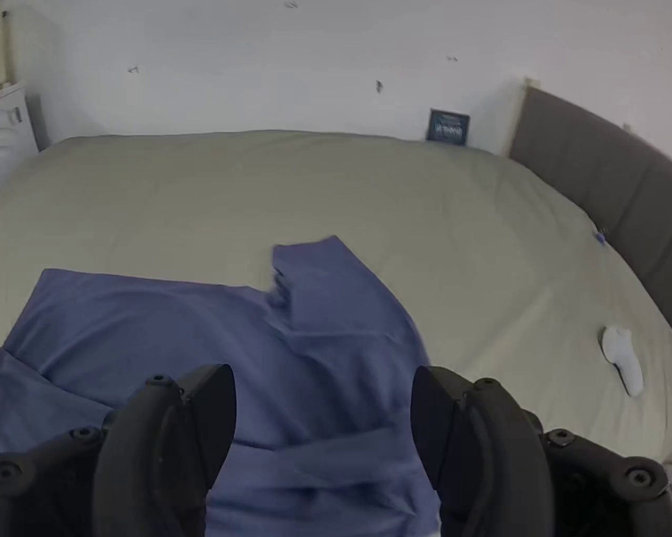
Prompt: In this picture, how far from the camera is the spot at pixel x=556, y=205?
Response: 0.679 m.

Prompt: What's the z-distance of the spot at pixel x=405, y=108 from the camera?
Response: 1.000 m.

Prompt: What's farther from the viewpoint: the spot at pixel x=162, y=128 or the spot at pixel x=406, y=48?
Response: The spot at pixel x=162, y=128.

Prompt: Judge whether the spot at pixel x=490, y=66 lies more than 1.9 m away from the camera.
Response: No.

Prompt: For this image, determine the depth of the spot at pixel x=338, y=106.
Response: 0.989 m.

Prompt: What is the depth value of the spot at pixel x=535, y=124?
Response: 0.833 m.

